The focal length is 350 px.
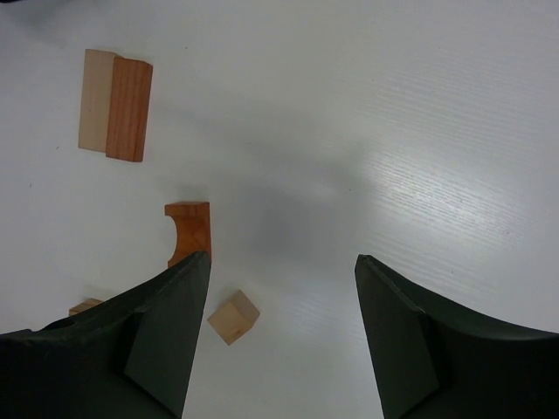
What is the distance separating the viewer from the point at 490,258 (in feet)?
0.918

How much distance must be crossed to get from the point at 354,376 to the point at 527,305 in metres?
0.159

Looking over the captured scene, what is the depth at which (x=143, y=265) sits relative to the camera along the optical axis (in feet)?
1.105

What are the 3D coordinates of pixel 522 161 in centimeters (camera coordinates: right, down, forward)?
(18.6, -4.1, 26.7)

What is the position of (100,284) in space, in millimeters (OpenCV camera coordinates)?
(-189, 72, 348)

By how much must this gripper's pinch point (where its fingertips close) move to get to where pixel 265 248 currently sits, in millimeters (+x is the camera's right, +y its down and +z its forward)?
(-15, 10, 164)

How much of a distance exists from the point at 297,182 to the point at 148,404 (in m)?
0.233

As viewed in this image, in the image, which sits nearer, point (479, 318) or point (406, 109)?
point (479, 318)

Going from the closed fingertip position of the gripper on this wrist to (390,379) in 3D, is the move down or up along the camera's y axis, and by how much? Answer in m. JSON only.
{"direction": "down", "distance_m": 0.027}

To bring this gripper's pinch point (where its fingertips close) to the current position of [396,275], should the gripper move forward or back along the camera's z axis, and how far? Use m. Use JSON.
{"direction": "back", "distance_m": 0.034}

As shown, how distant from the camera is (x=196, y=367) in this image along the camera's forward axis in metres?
0.341

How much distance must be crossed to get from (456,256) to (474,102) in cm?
12.4

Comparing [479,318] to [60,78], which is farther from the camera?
[60,78]

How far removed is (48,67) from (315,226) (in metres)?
0.300

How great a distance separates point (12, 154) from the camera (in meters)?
0.348

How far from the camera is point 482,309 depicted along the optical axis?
28.6cm

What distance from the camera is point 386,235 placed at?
292 millimetres

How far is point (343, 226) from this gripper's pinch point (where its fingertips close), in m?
0.158

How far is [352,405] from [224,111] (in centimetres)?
29.3

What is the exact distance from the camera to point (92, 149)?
0.317m

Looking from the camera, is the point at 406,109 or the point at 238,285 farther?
the point at 238,285

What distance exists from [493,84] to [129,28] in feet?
1.034

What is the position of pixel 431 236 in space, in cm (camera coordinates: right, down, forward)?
(12.2, 1.9, 28.6)

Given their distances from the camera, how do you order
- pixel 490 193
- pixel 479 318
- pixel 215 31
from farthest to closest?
pixel 215 31, pixel 490 193, pixel 479 318

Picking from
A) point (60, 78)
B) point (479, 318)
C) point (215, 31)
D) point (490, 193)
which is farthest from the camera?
point (60, 78)

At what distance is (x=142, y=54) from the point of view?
0.311m

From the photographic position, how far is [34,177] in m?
0.347
